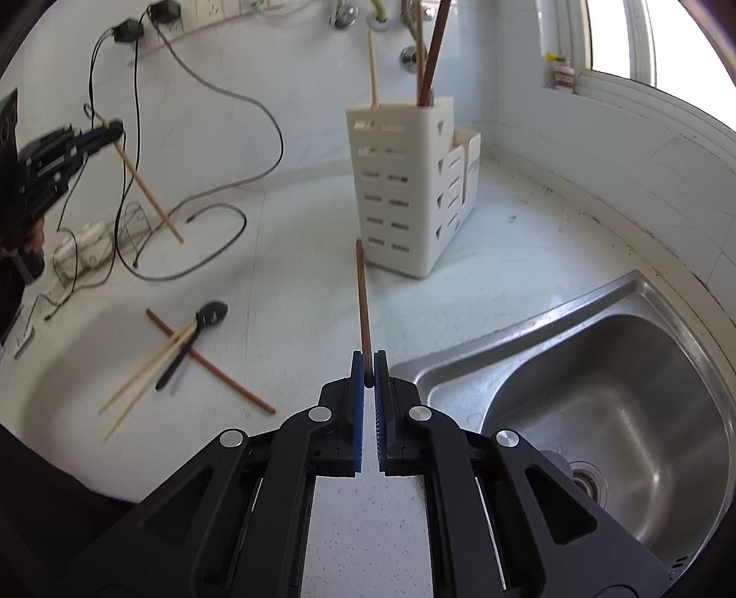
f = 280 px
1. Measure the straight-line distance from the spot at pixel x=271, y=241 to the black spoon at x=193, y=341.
18.8 cm
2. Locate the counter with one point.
x=285, y=295
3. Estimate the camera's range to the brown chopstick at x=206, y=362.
22.7 cm
